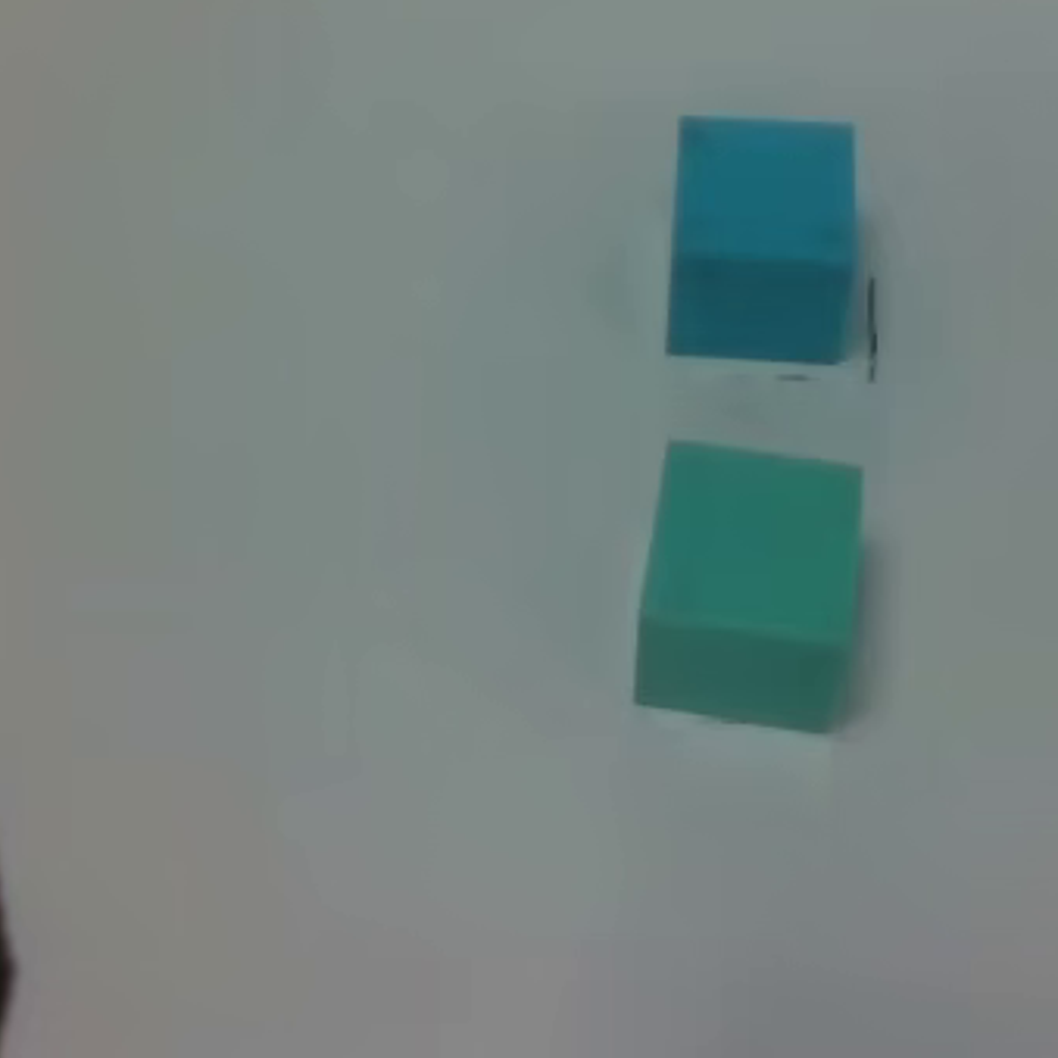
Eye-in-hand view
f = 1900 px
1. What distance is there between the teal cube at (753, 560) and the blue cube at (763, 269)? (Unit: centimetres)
7.6 centimetres
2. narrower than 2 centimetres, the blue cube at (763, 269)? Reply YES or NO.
NO
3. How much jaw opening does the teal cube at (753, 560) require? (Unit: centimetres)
4.0 centimetres
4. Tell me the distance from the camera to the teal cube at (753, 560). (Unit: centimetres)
36.8 centimetres
